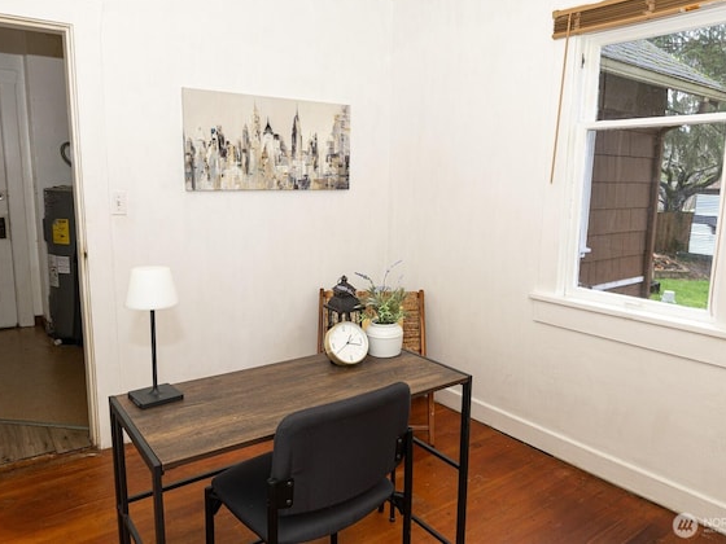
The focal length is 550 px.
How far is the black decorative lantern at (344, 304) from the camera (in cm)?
233.8
